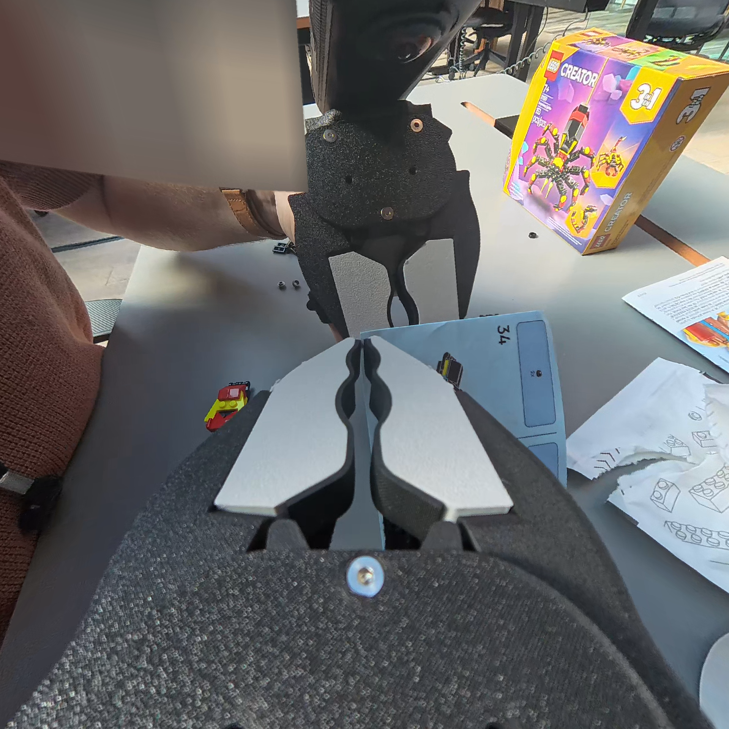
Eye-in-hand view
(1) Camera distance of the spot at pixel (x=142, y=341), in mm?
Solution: Approximately 298 mm.
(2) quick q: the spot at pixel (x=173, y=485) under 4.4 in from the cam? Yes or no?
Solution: yes
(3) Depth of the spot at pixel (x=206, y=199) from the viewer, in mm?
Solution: Its depth is about 241 mm.
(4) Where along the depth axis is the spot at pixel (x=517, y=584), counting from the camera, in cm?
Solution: Depth: 4.9 cm.
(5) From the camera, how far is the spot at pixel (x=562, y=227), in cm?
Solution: I'd say 33.7 cm.
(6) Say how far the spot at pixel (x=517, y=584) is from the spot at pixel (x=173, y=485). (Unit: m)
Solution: Roughly 0.069 m in a straight line.
